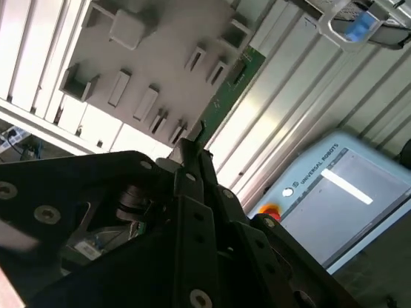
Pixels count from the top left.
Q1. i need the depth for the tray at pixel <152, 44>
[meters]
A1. 0.41

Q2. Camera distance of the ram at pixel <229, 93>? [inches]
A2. 7

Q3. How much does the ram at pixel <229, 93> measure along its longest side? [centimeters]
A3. 5

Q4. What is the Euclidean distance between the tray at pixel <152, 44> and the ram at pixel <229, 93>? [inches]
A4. 11

